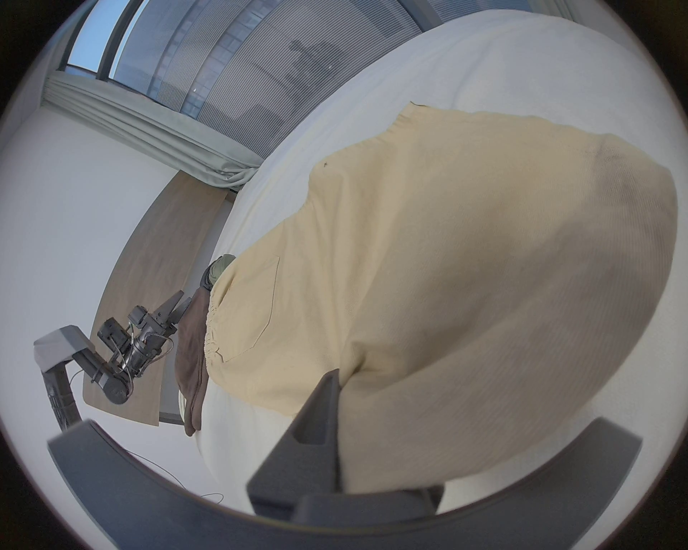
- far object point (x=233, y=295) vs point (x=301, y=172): Point (x=301, y=172).
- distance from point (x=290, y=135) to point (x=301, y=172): 72.0 cm.
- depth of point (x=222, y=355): 25.6 cm.
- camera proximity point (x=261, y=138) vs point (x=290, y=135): Point (x=290, y=135).
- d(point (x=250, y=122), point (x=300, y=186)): 108.9 cm.
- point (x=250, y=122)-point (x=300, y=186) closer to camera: Point (x=300, y=186).
